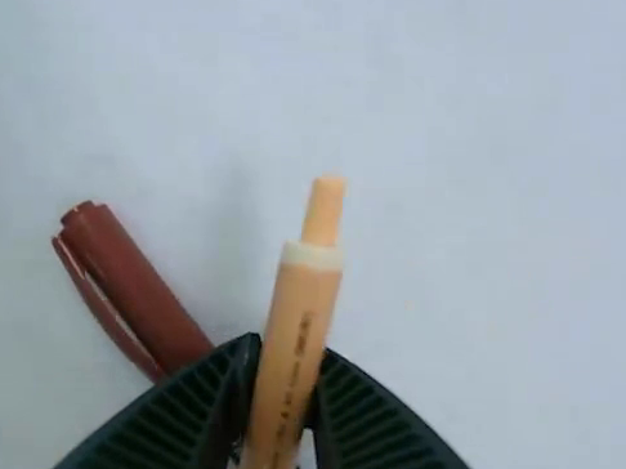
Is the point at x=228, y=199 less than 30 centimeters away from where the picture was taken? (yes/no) yes
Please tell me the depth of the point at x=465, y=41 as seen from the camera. 13.2 centimeters from the camera.
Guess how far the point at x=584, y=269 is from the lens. It's 13.8 centimeters away.
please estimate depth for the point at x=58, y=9 It's roughly 13.4 centimeters from the lens.
